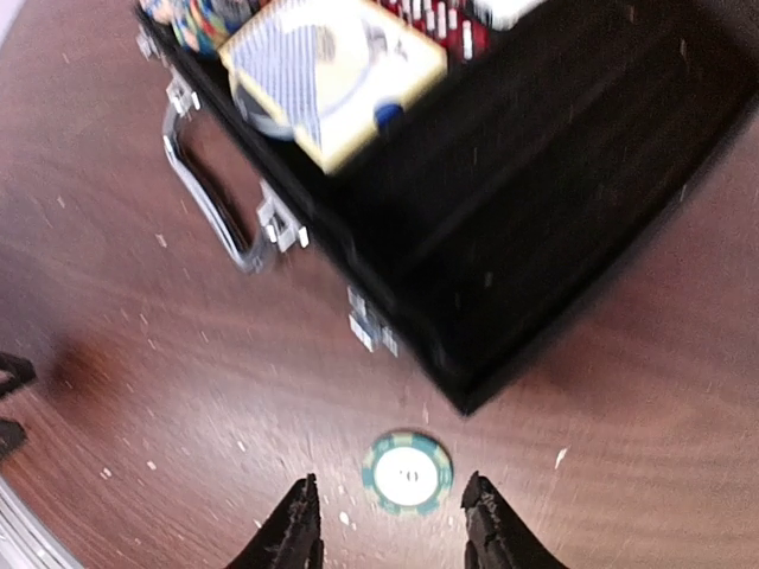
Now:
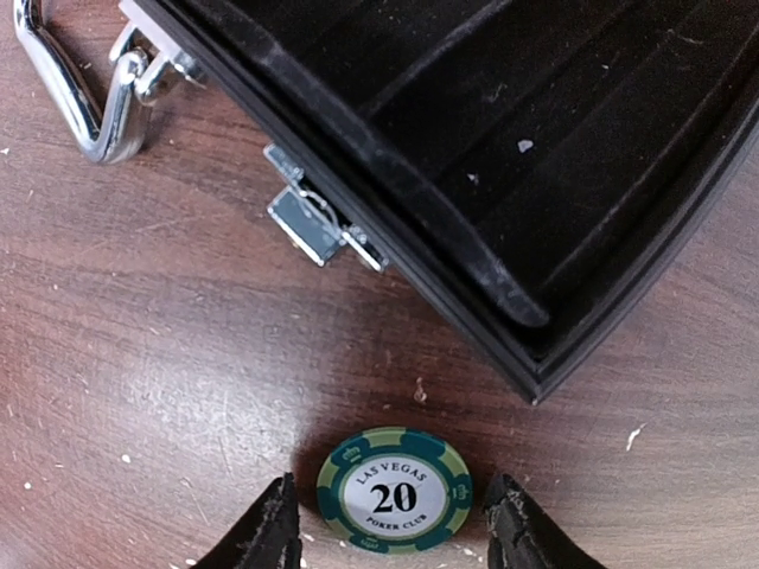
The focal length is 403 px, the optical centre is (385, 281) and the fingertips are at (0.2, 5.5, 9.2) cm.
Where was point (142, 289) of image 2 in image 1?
[266, 344]
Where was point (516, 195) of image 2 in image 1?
[478, 311]
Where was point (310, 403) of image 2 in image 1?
[362, 416]
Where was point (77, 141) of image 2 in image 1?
[229, 254]
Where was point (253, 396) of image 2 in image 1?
[330, 411]
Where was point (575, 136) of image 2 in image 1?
[518, 276]
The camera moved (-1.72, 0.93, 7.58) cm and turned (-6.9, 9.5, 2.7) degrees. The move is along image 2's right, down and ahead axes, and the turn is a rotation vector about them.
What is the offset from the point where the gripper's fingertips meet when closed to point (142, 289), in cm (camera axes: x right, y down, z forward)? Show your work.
In image 1: (266, 344)
Lens distortion: too large to triangulate
Estimated depth ≈ 9.4 cm
Right of the camera ≈ -6.5 cm
Down from the camera ≈ 0.2 cm
From the fingertips = (right, down, depth) - fingertips = (-6.5, 0.2, 9.4) - (0.2, 5.5, 9.2) = (-6.7, -5.3, 0.2) cm
Between the fingers? no
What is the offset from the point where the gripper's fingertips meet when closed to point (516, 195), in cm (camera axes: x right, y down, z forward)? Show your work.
In image 1: (478, 311)
Lens distortion: small
Without the rotation = (478, 311) rotated by (6.9, -9.5, -2.7) degrees = (410, 259)
Disparity in x = 410 - 516 = -106 px
Pixels from centre = 410 - 385 = 25 px
Depth = (focal length × move right - pixels from centre × move ahead) / disparity = (403 × (-1.72) - 25 × 7.58) / (-106) = (-693.16 - 189.5) / (-106) = -882.66 / (-106) = 8.3 cm
Right of the camera ≈ 2.9 cm
Down from the camera ≈ -1.9 cm
From the fingertips = (right, down, depth) - fingertips = (2.9, -1.9, 8.3) - (0.2, 5.5, 9.2) = (2.7, -7.4, -0.9) cm
Between the fingers? no
